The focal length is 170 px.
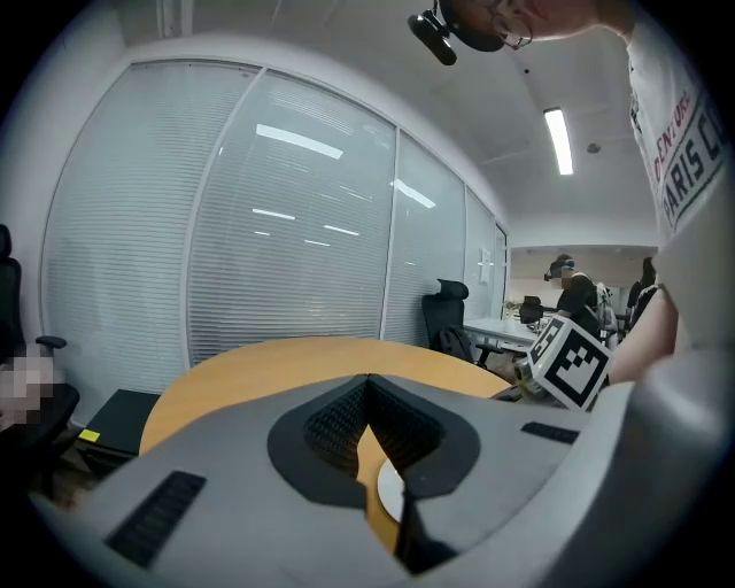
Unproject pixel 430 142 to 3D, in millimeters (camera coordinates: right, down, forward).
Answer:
(613, -1445, 1308)

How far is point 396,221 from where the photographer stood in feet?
3.69

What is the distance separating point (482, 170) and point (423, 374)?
9.877 ft

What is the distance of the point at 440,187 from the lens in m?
1.39

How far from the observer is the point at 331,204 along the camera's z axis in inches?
34.41

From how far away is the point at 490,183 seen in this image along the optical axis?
216.9 cm

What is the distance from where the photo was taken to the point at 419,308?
1.32 metres

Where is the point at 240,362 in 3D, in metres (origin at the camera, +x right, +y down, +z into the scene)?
(-0.429, 0.239, 0.490)

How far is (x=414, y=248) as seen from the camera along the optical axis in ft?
4.04

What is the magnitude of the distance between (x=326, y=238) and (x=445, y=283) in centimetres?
91.1

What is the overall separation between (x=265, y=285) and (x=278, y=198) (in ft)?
1.40

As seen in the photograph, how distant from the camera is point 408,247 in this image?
1199 mm

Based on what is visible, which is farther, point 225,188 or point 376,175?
point 376,175

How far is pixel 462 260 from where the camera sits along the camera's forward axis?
1656 mm

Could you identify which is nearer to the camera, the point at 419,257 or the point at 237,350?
the point at 237,350

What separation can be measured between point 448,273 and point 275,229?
1430 mm

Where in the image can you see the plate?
[391,496]

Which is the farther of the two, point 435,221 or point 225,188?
point 435,221
